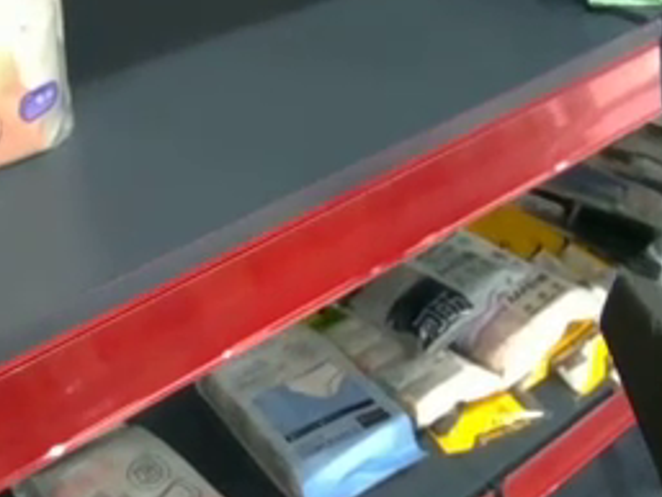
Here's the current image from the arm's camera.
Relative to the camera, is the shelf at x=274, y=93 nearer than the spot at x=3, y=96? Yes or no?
No
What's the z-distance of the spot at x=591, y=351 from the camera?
32.8 inches
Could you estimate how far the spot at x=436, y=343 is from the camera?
30.9 inches
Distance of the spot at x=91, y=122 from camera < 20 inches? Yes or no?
Yes
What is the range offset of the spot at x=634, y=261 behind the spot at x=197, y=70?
19.2 inches
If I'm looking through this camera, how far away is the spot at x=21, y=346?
11.0 inches
